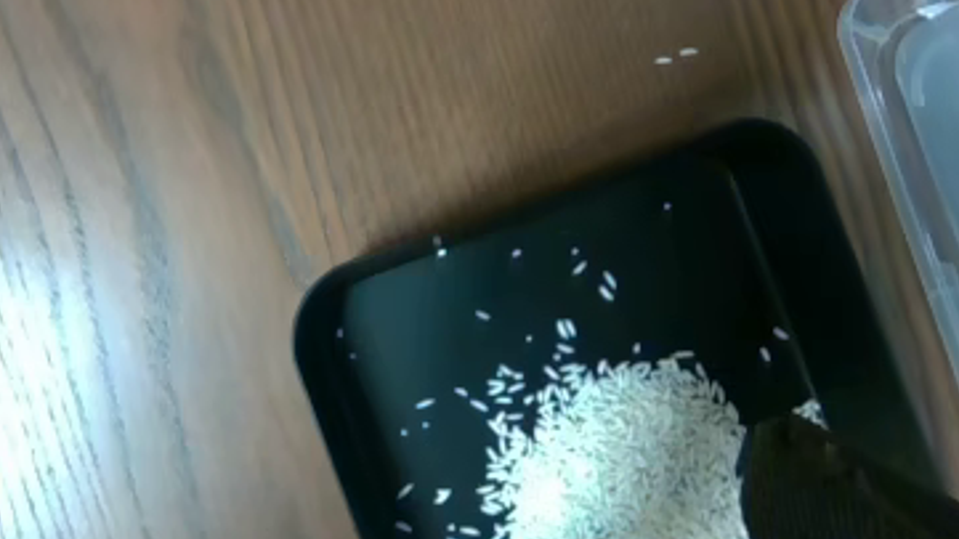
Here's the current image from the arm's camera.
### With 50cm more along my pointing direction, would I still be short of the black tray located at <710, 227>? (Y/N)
N.

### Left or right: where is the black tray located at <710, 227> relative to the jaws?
To grasp the black tray located at <710, 227>, the jaws have to slide right.

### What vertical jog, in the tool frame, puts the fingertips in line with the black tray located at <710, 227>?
The gripper's vertical error to the black tray located at <710, 227>, expressed in its own frame, is 9.1cm down.

